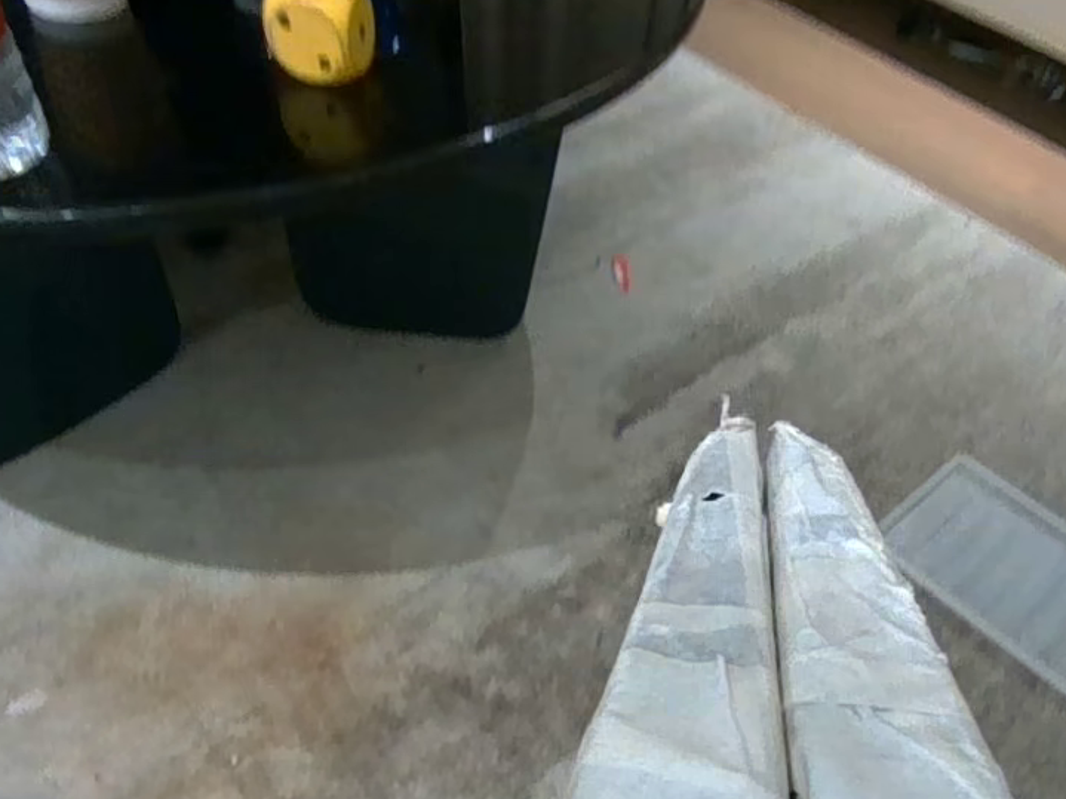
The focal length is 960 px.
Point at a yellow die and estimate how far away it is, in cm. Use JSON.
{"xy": [320, 18], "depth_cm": 54.6}
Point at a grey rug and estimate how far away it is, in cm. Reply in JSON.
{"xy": [163, 681], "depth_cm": 77.8}
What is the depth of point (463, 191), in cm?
92.3
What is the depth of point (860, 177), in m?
1.424
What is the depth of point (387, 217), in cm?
94.7
